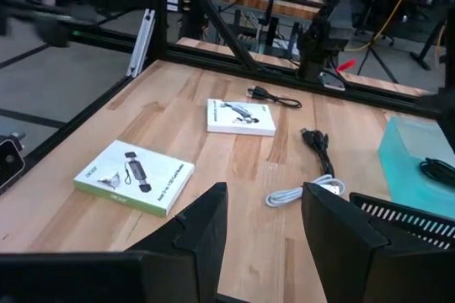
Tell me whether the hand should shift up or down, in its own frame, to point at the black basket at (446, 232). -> Down.
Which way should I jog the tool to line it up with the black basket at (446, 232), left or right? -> right
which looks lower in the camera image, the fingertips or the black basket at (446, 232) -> The black basket at (446, 232).
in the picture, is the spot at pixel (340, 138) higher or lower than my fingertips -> Higher.
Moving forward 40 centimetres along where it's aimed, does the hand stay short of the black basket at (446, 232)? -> No.
